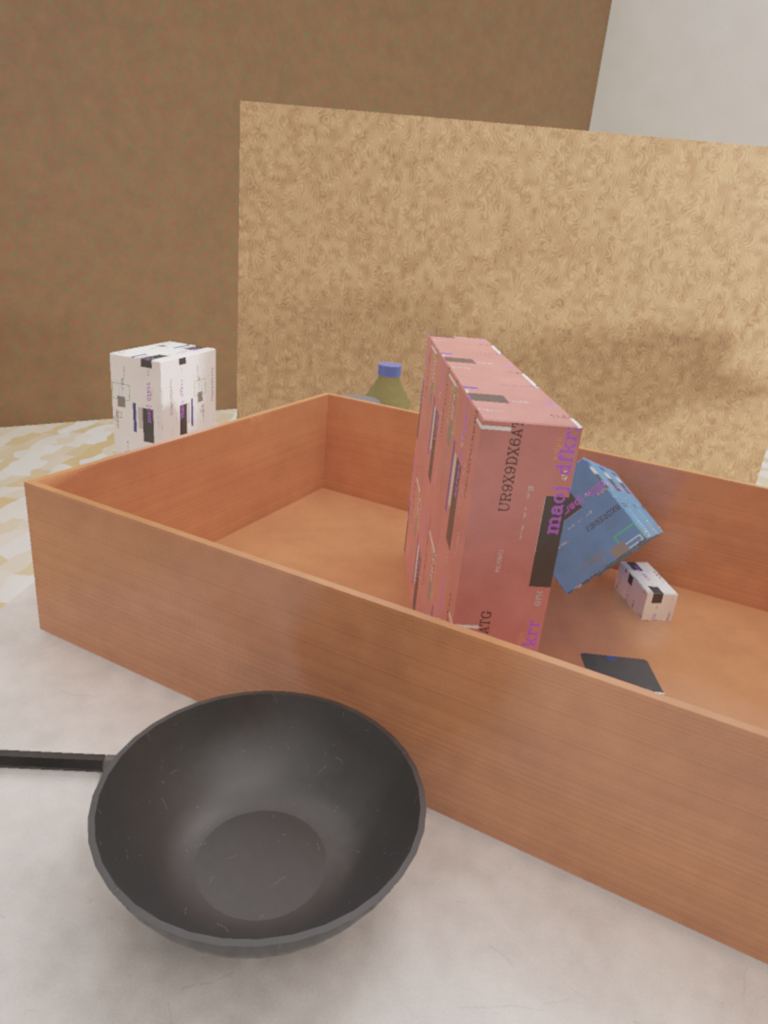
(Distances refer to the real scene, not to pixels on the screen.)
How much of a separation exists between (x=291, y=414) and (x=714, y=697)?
0.485 metres

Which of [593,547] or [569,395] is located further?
[569,395]

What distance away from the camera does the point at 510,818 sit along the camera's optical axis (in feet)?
1.255

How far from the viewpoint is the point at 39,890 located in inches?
13.40

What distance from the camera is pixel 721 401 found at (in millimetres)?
1094

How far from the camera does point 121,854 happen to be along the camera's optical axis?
32.9 centimetres

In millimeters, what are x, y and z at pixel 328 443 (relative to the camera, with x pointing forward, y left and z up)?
(842, 66, 82)

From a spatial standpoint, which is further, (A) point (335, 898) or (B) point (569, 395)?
(B) point (569, 395)

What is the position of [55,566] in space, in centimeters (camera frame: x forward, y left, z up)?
(50.6, 23.6, -3.9)

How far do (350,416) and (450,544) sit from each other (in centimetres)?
41.1

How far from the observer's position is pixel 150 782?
0.371m

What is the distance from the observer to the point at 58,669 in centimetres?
49.9

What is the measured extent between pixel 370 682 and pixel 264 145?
0.907m

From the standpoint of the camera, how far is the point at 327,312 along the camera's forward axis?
110.8 cm

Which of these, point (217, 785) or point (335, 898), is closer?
point (335, 898)

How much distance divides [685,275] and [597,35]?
3905mm

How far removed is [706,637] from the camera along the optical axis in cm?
61.2
